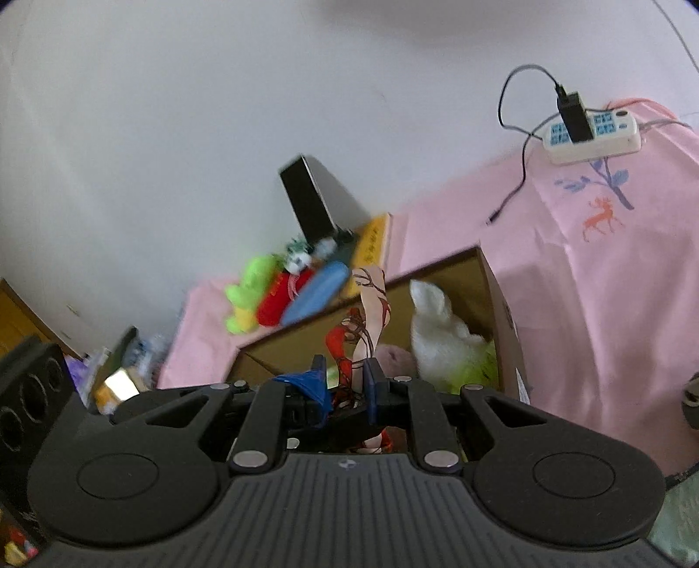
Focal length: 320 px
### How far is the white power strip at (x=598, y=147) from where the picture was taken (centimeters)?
The white power strip at (x=598, y=147) sits about 33.4 cm away.

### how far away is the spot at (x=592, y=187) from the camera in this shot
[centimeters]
The spot at (x=592, y=187) sits about 33.0 cm away.

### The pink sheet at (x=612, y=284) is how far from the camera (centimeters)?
About 23.9 cm from the camera.

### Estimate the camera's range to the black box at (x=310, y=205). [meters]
Looks like 0.590 m.

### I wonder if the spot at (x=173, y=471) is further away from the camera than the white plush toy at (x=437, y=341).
no

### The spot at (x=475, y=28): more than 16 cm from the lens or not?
yes

